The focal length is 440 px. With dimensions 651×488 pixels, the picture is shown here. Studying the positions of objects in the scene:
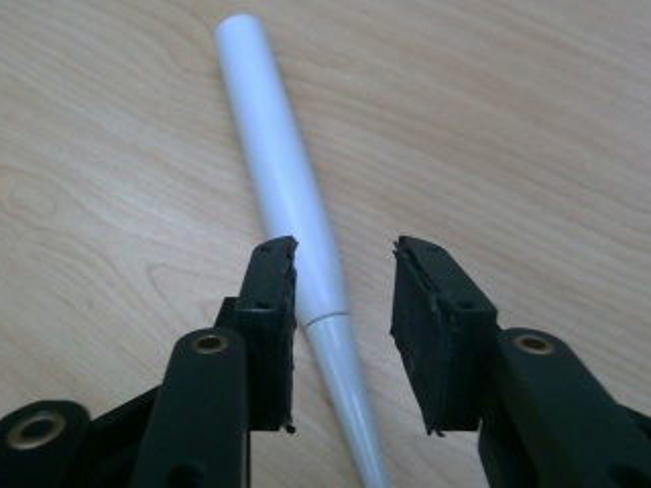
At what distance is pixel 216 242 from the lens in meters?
0.180

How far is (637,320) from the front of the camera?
167mm

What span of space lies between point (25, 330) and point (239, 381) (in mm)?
146

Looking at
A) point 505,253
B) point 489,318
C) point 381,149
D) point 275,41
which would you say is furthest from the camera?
point 275,41

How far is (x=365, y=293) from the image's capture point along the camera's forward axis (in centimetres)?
17.1

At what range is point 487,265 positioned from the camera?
176mm

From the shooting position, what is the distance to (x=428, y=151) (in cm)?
19.9

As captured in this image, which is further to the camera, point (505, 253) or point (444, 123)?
point (444, 123)

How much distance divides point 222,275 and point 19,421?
0.389 ft

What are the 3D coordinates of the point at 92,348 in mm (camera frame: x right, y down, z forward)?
(-87, 39, 161)

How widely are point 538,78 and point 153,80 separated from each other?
0.190 m

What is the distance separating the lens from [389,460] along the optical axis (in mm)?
146

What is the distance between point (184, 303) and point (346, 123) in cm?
10.9

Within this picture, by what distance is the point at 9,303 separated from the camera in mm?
168

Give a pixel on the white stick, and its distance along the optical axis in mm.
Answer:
(285, 184), 171 mm

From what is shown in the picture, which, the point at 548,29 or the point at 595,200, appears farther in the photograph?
the point at 548,29

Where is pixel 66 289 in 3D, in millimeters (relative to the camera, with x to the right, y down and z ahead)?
(-103, 18, 171)

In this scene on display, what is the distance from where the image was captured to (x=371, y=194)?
0.622ft
